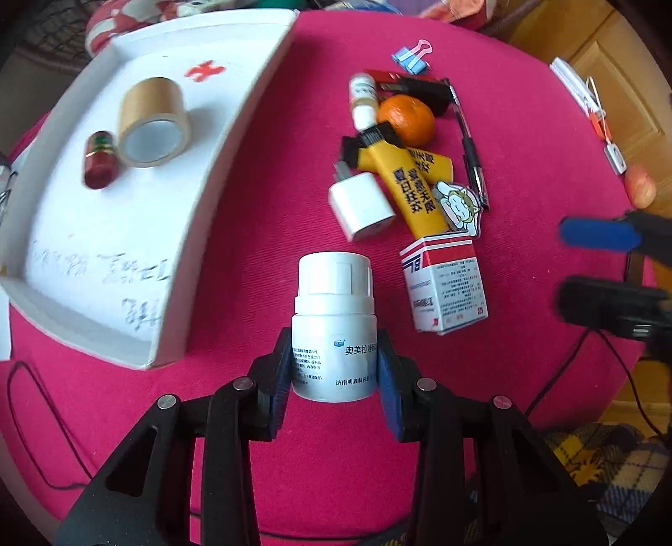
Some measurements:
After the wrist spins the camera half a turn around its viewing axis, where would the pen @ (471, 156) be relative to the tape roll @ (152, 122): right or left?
Left.
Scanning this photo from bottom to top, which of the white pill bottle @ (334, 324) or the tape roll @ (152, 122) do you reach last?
The tape roll.
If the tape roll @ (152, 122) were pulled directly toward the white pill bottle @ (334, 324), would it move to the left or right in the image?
Right.
